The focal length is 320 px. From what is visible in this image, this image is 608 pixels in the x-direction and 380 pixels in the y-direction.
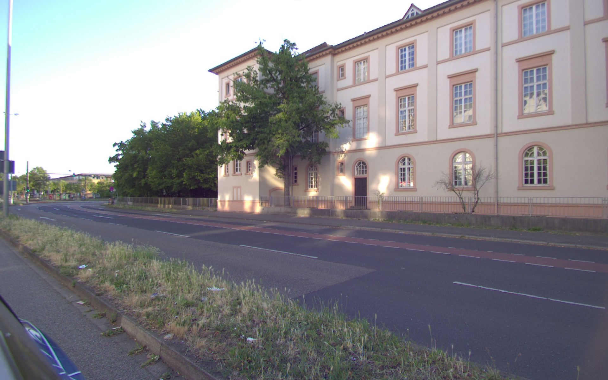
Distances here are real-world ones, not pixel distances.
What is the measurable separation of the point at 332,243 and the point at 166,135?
30094mm

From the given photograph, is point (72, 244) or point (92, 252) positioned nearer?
point (92, 252)

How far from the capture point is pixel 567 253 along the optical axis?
8.67m

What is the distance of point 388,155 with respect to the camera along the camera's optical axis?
22146 mm

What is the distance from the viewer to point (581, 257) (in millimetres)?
8171

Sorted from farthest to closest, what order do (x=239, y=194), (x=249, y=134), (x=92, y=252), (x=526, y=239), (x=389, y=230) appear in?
(x=239, y=194) → (x=249, y=134) → (x=389, y=230) → (x=526, y=239) → (x=92, y=252)

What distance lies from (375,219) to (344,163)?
7.52 meters

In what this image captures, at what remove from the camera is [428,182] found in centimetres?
2023

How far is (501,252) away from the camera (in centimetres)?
880

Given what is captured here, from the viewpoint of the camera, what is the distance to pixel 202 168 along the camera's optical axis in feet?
109

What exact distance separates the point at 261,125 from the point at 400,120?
9905 mm

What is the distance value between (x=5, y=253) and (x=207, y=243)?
16.8 ft

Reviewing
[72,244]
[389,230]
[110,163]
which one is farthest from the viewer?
[110,163]

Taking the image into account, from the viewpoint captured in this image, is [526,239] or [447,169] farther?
[447,169]

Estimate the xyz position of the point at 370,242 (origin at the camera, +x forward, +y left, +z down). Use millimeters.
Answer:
(10837, -2452, 1769)

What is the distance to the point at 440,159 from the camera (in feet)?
64.9

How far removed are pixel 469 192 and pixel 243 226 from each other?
1327cm

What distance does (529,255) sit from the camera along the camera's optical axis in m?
8.34

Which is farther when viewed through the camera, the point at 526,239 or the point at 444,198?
the point at 444,198

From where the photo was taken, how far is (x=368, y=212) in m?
18.5

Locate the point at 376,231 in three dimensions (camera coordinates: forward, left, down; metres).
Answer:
(14.62, -3.60, 1.93)

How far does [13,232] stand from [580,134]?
24274 mm

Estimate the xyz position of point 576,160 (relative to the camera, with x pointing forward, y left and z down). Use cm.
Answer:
(1541, -1353, -135)
